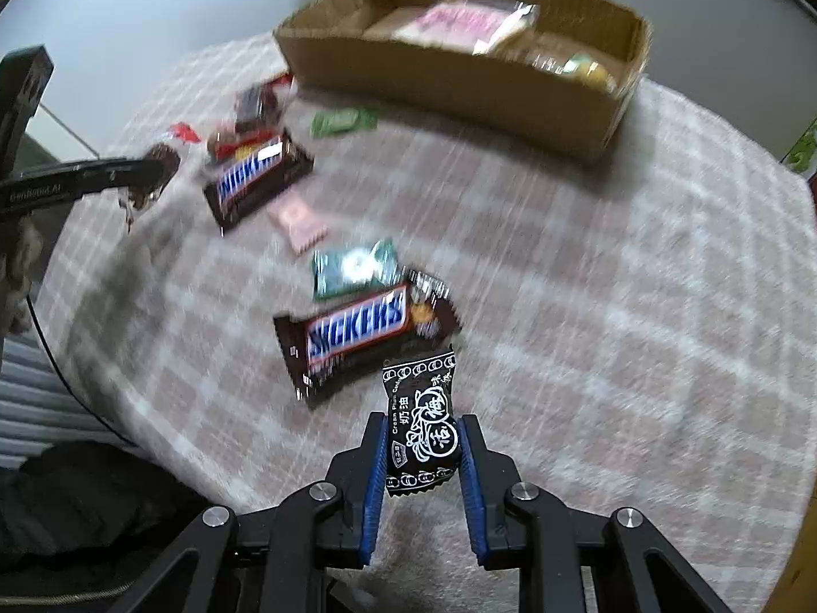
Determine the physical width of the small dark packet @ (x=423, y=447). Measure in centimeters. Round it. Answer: About 2 centimeters, judging by the image.
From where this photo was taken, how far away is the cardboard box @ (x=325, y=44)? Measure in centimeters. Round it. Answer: About 16 centimeters from the camera.
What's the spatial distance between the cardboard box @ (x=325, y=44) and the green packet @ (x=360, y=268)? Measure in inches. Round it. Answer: Around 6 inches.
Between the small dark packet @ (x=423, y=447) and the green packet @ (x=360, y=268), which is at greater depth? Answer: The green packet is deeper.
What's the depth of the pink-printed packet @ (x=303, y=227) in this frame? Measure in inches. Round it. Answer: Around 8 inches.
